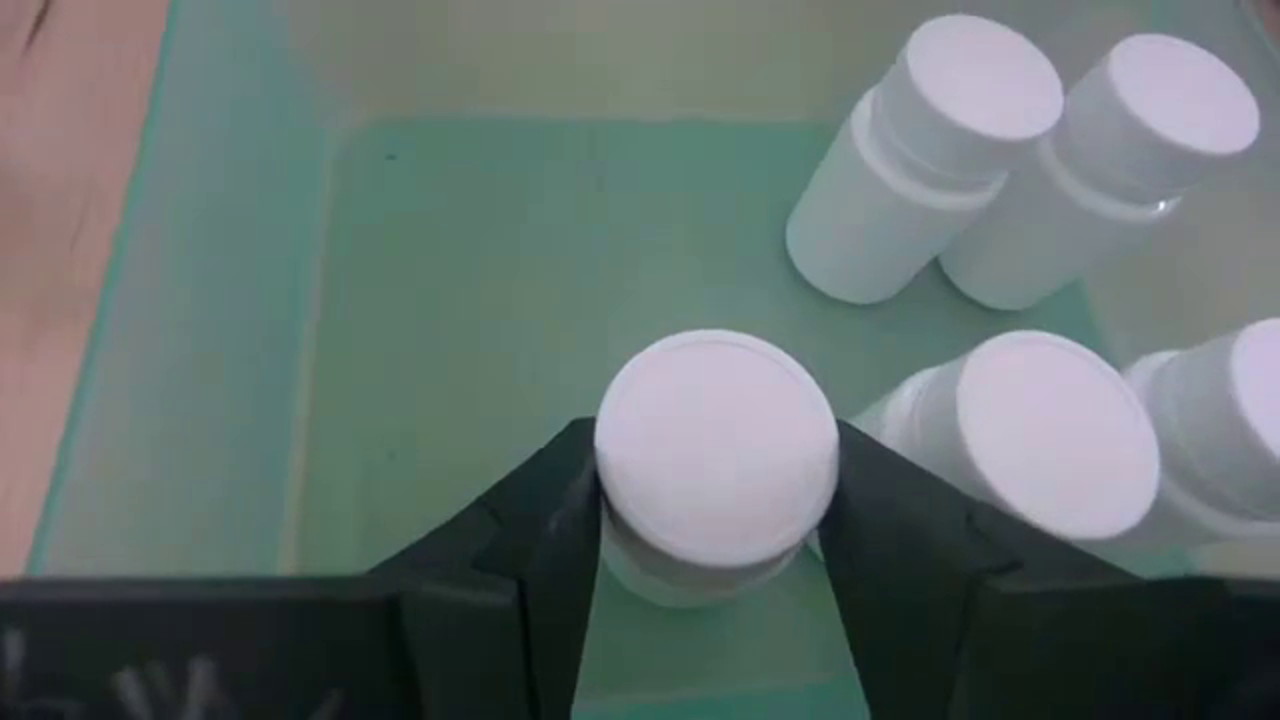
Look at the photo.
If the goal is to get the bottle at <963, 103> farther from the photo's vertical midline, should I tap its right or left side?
Left
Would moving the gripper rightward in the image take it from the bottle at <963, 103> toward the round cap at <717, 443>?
No
